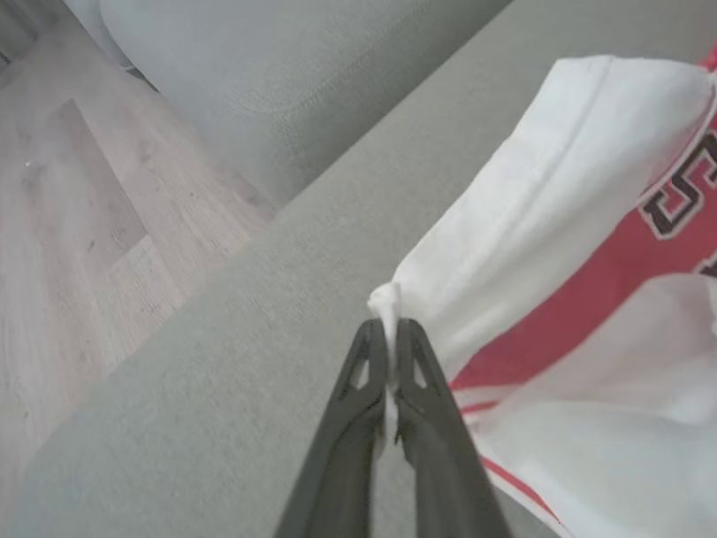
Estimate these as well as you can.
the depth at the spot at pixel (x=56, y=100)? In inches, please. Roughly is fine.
The z-distance from the camera to the spot at pixel (x=56, y=100) is 78 in.
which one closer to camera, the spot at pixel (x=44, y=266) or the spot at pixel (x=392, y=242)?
The nearer to the camera, of the spot at pixel (x=44, y=266) and the spot at pixel (x=392, y=242), is the spot at pixel (x=392, y=242).
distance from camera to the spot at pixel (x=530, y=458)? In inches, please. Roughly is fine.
The estimated depth of the spot at pixel (x=530, y=458) from the camera is 6 in.
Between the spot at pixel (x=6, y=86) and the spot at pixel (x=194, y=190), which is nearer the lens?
From the camera's viewpoint, the closer of the spot at pixel (x=194, y=190) and the spot at pixel (x=6, y=86) is the spot at pixel (x=194, y=190).
